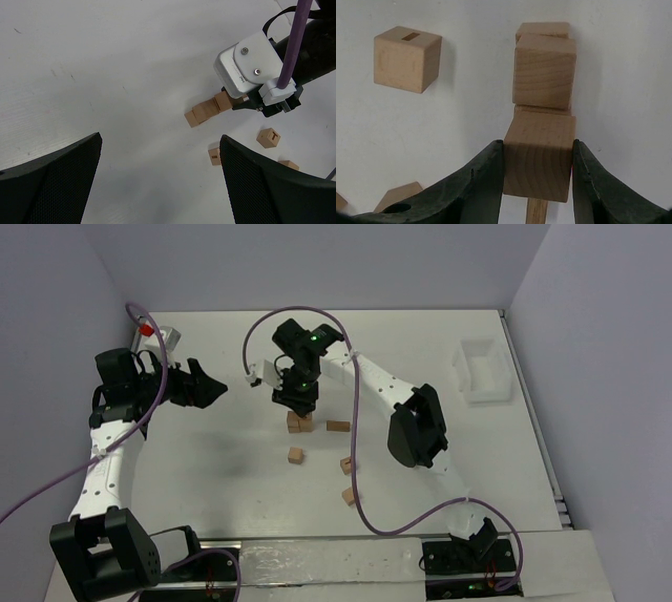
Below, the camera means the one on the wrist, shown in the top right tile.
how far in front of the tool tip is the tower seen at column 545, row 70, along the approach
3.4 centimeters
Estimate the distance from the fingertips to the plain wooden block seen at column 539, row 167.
0.9 centimeters
